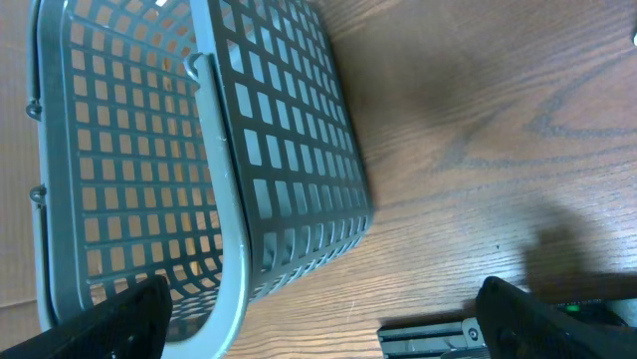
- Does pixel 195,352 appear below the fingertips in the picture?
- yes
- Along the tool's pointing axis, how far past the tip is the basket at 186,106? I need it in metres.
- 0.377 m
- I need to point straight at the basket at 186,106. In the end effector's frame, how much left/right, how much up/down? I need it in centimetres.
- left: 18.7 cm and down: 3.3 cm
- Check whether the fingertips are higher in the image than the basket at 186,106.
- no
